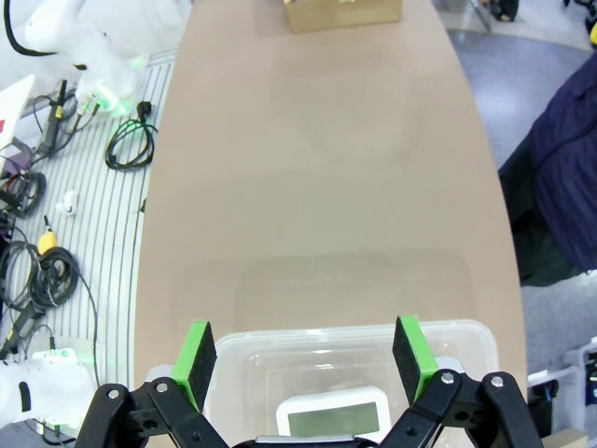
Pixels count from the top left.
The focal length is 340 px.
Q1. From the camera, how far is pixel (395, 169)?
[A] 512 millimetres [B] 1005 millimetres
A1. A

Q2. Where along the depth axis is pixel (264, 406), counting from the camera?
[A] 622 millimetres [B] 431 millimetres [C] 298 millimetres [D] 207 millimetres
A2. B

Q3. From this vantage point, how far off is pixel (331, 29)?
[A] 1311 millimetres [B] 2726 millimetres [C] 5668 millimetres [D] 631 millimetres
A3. D

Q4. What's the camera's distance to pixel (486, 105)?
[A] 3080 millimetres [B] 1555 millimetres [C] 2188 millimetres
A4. B

